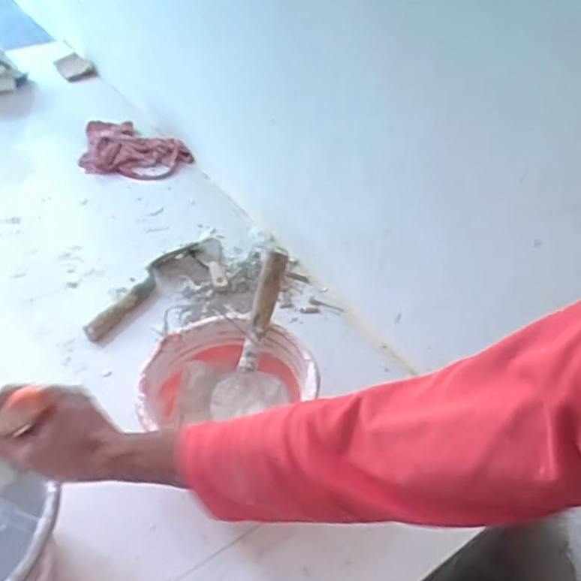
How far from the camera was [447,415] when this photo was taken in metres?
0.33

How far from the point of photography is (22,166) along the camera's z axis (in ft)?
4.75

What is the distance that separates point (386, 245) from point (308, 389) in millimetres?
265

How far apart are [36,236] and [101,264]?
156 mm

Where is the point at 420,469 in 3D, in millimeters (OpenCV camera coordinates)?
(77, 106, 339)

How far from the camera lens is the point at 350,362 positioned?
1022 millimetres

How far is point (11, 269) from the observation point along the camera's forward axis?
1133 millimetres

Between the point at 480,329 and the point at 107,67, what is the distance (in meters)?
1.38

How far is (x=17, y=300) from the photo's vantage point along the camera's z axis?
42.86 inches

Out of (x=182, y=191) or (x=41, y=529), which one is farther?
(x=182, y=191)

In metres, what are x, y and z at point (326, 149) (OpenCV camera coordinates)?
(0.053, -0.212, 0.856)

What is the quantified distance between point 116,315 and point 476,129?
744mm

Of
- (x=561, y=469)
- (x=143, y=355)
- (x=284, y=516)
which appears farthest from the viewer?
(x=143, y=355)

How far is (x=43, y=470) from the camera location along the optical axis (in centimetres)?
49.0

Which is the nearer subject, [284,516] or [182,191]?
[284,516]

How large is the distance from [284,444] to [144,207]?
0.98 metres

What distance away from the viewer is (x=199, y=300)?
1.09m

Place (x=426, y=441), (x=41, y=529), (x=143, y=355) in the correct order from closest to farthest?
1. (x=426, y=441)
2. (x=41, y=529)
3. (x=143, y=355)

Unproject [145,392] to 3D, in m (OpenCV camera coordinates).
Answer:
(-0.191, 0.135, 0.752)

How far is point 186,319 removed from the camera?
41.59 inches

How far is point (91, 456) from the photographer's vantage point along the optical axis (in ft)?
1.62

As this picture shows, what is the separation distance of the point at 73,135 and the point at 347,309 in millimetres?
959

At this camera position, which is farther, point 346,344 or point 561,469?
point 346,344
